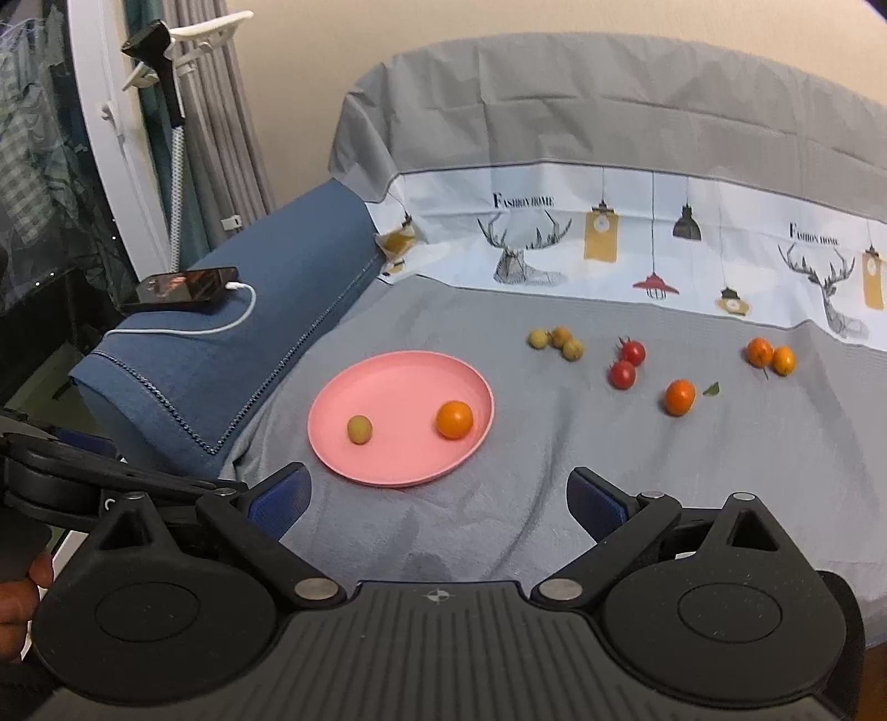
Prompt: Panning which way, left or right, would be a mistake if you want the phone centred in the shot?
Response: right

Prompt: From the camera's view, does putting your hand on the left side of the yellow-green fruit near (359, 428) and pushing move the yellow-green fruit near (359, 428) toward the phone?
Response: no

